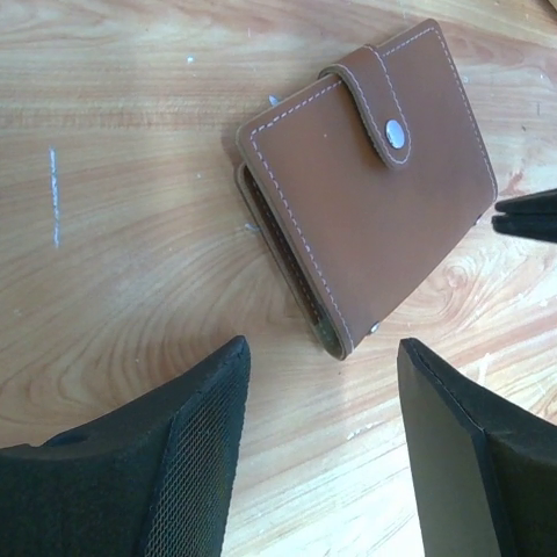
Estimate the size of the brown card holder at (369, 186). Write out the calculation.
Real size ≈ 7.9 cm
Opposite edges: (321, 73), (426, 275)
Size in the image = sqrt((426 - 321)^2 + (275 - 73)^2) = 228 px
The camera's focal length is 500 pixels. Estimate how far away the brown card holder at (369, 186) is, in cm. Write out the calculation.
Distance = focal length * real size / size in the image = 500 * 7.9 / 228 = 17.3 cm
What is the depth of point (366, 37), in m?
0.178
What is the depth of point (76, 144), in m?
0.120
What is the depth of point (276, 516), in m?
0.166
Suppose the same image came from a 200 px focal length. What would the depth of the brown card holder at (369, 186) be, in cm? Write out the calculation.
Distance = focal length * real size / size in the image = 200 * 7.9 / 228 = 6.9 cm
